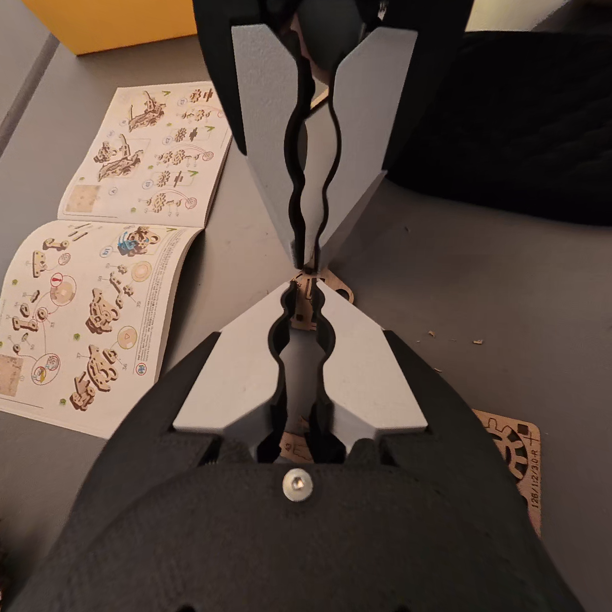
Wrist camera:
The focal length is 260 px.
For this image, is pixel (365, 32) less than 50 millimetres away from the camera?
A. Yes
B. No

B.

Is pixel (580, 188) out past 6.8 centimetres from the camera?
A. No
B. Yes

B.

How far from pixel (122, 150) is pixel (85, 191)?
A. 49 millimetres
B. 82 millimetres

A.

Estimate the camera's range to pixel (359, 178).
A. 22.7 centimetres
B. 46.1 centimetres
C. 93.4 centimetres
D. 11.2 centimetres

D.

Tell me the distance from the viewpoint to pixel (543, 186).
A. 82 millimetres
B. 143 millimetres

B.

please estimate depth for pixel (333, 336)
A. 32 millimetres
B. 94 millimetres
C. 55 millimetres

B.

